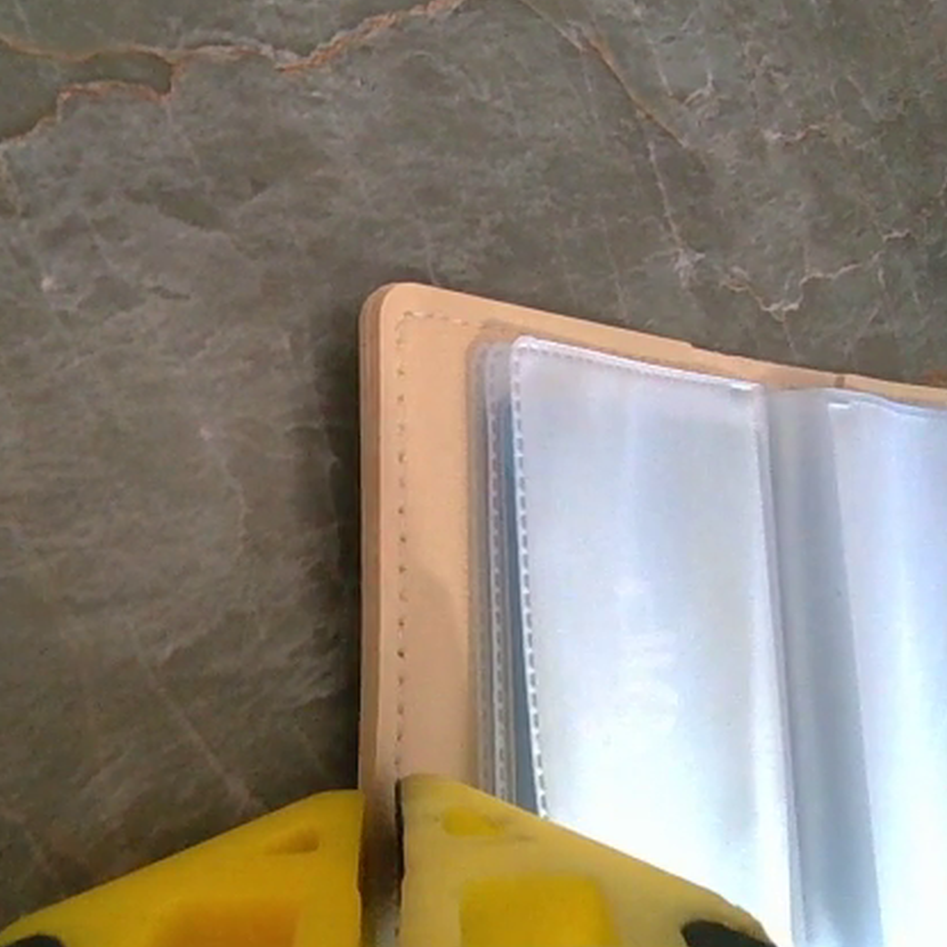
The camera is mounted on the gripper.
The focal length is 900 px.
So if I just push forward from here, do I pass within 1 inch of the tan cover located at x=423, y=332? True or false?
false
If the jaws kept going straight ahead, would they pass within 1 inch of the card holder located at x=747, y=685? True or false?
false
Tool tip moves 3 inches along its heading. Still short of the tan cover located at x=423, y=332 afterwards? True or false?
false
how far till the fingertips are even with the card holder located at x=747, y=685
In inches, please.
1.2
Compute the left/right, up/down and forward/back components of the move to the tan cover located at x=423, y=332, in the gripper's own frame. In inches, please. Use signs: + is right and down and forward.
0.1, -1.7, 1.2
